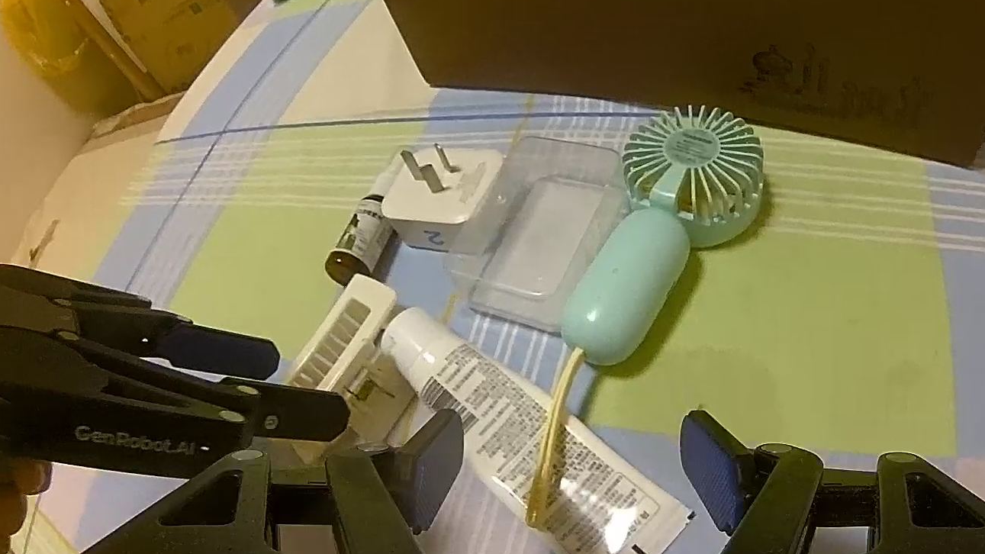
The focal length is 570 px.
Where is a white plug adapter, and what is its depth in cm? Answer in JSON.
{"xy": [439, 189], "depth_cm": 26.9}
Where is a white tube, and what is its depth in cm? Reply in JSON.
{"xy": [612, 520], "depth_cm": 19.1}
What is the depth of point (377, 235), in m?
0.279
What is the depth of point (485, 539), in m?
0.201
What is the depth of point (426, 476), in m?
0.106
